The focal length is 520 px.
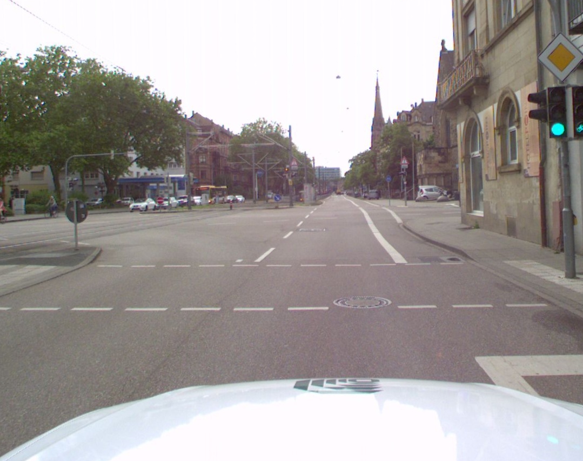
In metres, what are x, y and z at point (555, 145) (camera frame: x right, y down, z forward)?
(5.68, -1.79, 10.72)

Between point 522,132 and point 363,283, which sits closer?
point 363,283

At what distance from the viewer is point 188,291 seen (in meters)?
8.02

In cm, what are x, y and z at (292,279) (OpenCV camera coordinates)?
(5, 79, 903)

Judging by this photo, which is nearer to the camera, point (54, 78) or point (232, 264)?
point (232, 264)

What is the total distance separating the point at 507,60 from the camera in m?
13.5

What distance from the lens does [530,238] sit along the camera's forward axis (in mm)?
12714

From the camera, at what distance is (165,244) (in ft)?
51.5

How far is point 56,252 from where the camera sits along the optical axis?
42.9 ft

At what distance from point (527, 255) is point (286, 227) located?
43.3ft

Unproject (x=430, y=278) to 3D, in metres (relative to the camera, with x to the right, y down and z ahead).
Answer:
(2.36, 0.77, 8.72)

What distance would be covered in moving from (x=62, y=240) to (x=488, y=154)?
13968 millimetres

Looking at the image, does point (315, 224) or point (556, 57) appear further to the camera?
point (315, 224)

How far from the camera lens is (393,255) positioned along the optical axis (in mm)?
11974

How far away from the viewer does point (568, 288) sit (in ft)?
24.4

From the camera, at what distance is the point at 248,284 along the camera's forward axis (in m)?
8.56

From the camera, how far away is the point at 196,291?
8035 millimetres

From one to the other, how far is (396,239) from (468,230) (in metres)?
2.39

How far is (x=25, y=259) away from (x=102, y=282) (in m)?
3.67

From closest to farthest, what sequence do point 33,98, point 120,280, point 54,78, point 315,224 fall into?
point 120,280 → point 315,224 → point 33,98 → point 54,78

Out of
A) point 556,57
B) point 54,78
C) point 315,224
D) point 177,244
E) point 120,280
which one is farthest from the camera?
point 54,78

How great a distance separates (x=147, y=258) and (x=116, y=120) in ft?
194

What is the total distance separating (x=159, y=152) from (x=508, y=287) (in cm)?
7315
